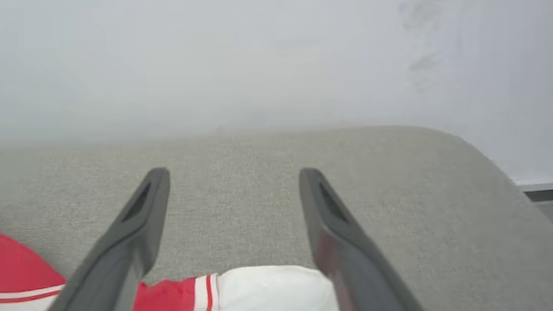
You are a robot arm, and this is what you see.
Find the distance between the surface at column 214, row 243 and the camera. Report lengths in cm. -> It's roughly 28.6cm from the lens.
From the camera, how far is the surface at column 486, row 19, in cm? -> About 53.6cm.
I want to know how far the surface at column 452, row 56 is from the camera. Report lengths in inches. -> It's about 22.3in away.
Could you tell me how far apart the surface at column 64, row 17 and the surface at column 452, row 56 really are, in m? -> It's about 0.604m.
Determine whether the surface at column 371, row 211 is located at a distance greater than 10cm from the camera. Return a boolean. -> True
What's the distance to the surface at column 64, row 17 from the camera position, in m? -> Its depth is about 0.442m.
